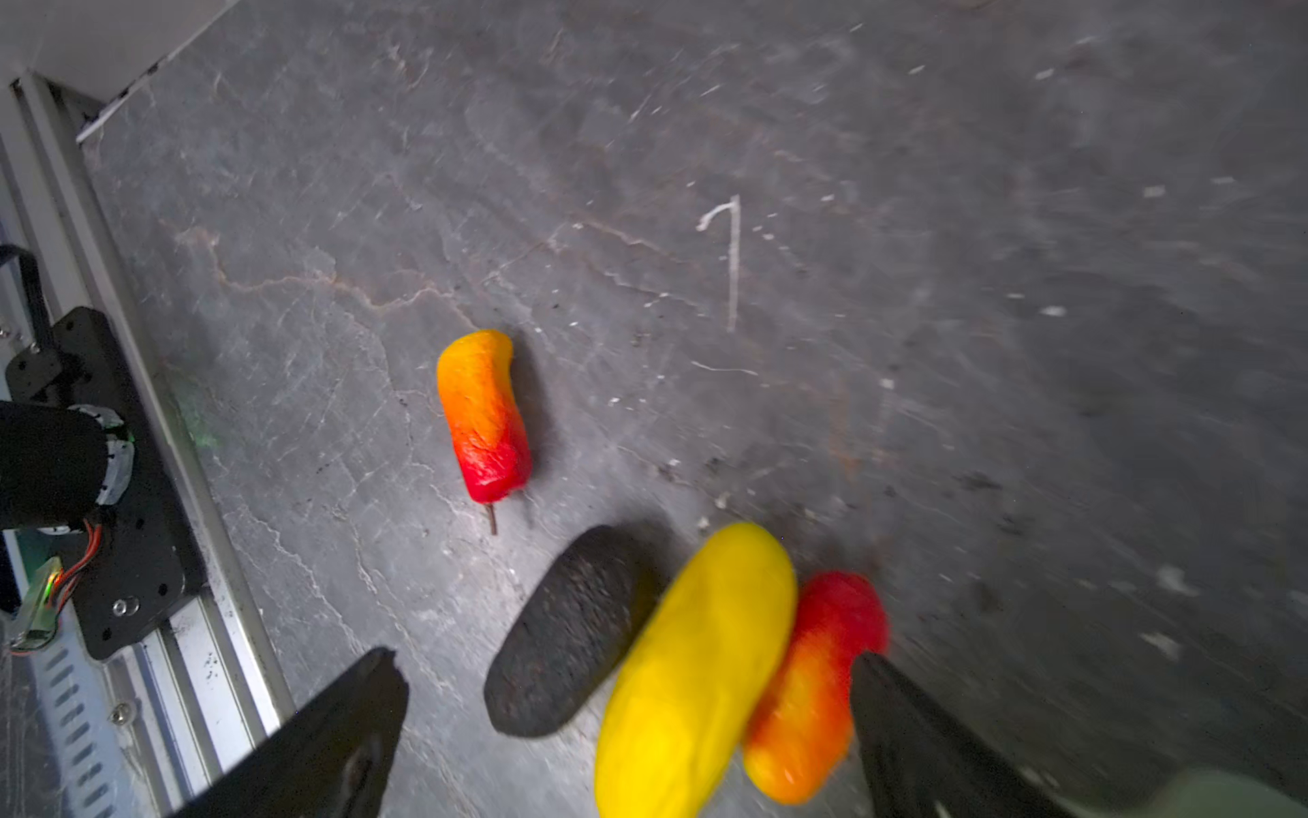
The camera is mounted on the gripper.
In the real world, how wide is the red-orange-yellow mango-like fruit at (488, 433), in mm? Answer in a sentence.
The red-orange-yellow mango-like fruit at (488, 433) is roughly 32 millimetres across.
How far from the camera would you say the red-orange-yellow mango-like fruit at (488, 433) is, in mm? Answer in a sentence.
In camera coordinates, the red-orange-yellow mango-like fruit at (488, 433) has a depth of 210 millimetres.
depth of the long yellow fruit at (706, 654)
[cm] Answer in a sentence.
The long yellow fruit at (706, 654) appears at a camera distance of 16.4 centimetres.
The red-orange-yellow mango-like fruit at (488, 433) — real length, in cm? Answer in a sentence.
The object referred to as the red-orange-yellow mango-like fruit at (488, 433) is roughly 7.7 centimetres long.
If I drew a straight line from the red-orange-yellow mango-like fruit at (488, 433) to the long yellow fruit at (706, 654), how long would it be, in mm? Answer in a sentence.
In the real scene, the red-orange-yellow mango-like fruit at (488, 433) and the long yellow fruit at (706, 654) are separated by 126 millimetres, point to point.
